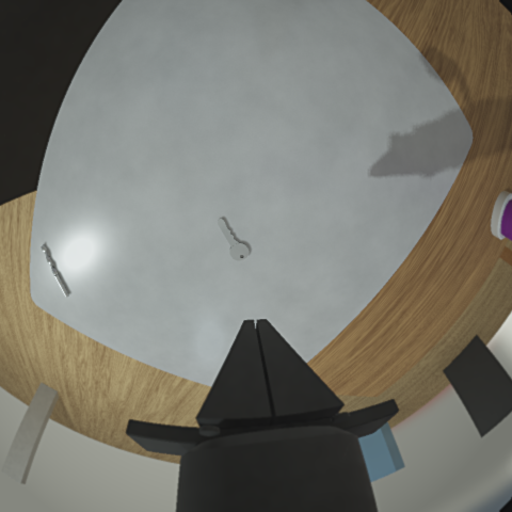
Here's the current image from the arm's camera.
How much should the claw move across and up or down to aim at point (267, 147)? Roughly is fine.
2 centimeters to the right and 8 centimeters up

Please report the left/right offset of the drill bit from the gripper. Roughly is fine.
24 centimeters to the left

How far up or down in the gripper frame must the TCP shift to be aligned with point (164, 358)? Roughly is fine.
20 centimeters down

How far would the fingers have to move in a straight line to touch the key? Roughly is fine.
12 centimeters

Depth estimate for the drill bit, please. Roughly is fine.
23 centimeters

